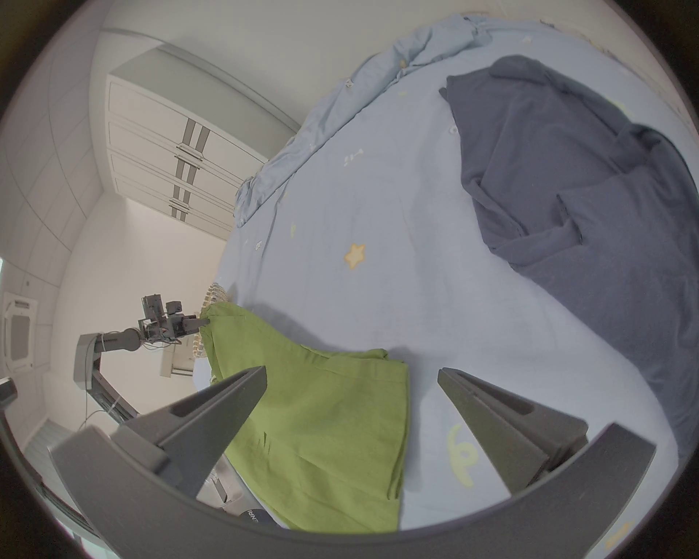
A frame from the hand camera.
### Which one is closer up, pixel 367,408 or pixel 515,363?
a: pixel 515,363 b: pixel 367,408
a

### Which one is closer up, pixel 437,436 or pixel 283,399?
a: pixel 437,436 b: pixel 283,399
a

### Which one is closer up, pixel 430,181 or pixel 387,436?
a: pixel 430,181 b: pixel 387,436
b

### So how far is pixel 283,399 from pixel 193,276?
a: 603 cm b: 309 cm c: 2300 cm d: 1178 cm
b

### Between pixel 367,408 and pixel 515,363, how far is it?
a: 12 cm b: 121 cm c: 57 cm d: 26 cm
a

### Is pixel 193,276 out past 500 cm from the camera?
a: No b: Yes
a

